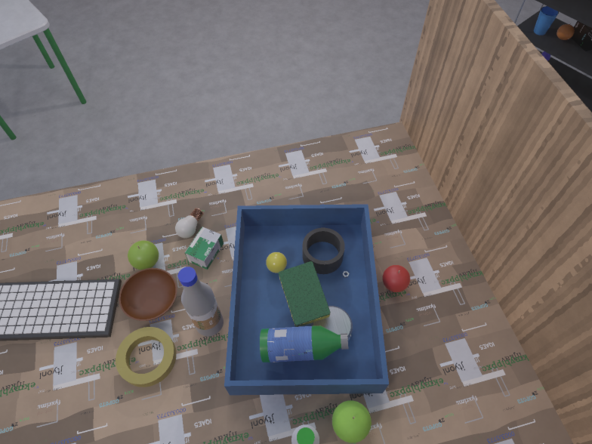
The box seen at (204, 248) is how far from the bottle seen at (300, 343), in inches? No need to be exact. 13 inches
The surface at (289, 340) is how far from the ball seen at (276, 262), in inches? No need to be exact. 8 inches
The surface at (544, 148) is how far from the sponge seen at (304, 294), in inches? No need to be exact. 20 inches
